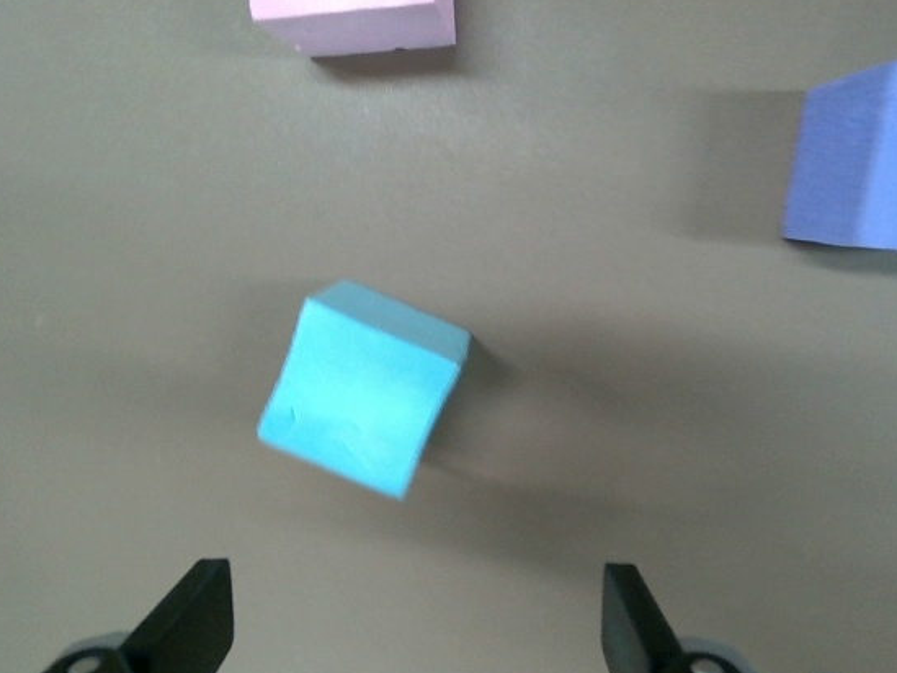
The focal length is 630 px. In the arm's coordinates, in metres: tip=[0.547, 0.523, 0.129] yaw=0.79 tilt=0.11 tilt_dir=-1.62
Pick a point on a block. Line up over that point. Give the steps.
Block: at (888, 173)
Going straight down, the gripper lands at: (464, 416)
Offset right in the picture ~ 0.145 m
Offset up in the picture ~ 0.106 m
Picture right, in the arm's axes = (cos(yaw), sin(yaw)) = (cos(0.79), sin(0.79)) = (0.704, 0.710)
Picture up, in the arm's axes = (-sin(yaw), cos(yaw)) = (-0.710, 0.704)
Move = offset right * picture right + offset up * picture up = 0.145 * (0.704, 0.710) + 0.106 * (-0.710, 0.704) = (0.027, 0.178) m
Target = tip + move = (0.547, 0.523) + (0.027, 0.178) = (0.574, 0.701) m
Distance to move = sqrt(0.027**2 + 0.178**2) = 0.180 m
Lined up before the move (within 0.02 m)? 0.180 >= 0.02, so no
